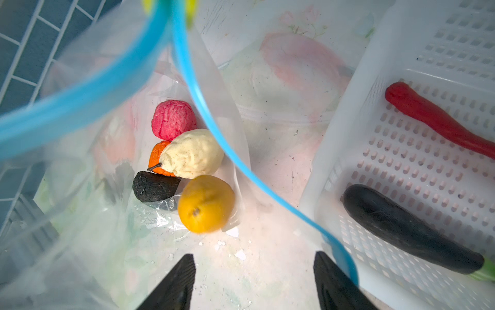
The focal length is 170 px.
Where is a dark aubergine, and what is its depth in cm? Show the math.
Position in the image: (379, 214)
Endpoints: (401, 249), (419, 219)
Size in pixels = √((419 − 401)² + (249 − 219)²) = 35 px
Real size ≈ 3.6 cm
Distance = focal length × real size / size in pixels = 170 × 3.6 / 35 = 17.5 cm
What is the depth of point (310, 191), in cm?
15.5
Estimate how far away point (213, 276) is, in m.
0.28
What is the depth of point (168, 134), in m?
0.26
